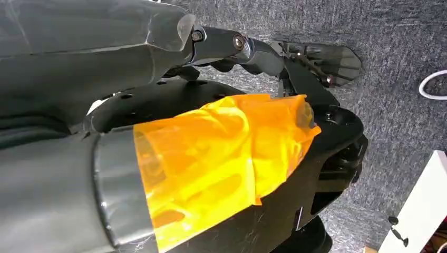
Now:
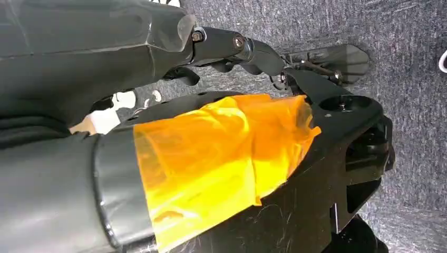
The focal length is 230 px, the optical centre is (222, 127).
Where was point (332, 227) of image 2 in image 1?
[294, 225]
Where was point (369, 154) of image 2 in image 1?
[340, 166]
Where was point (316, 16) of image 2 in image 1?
[322, 10]
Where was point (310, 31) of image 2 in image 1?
[313, 24]
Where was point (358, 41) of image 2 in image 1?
[356, 46]
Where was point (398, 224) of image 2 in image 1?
[344, 217]
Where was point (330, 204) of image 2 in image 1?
[298, 207]
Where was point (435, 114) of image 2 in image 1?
[402, 131]
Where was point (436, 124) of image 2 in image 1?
[401, 139]
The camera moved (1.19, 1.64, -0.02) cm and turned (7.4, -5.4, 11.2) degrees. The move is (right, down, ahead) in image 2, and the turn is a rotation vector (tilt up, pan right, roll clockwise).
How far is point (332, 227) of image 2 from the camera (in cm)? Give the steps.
Match in image 1: (294, 225)
Lens distortion: small
With the camera's turn undone = (294, 225) rotated by (-7.4, 5.4, -11.2) degrees = (347, 247)
Disparity in y = 247 − 227 = 20 px
Pixels from centre = 247 − 127 = 120 px
Depth = (focal length × move down − pixels from centre × move ahead) ÷ disparity = (230 × 1.64 − 120 × (-0.02)) ÷ 20 = (377.2 − (-2.4)) ÷ 20 = 379.6 ÷ 20 = 19.0 cm
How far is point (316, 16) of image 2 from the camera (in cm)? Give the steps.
Match in image 1: (322, 10)
Lens distortion: small
With the camera's turn undone = (322, 10) rotated by (-7.4, 5.4, -11.2) degrees = (320, 23)
Disparity in y = 23 − 16 = 7 px, too small to triangulate
Depth by eye ≈ 60.5 cm
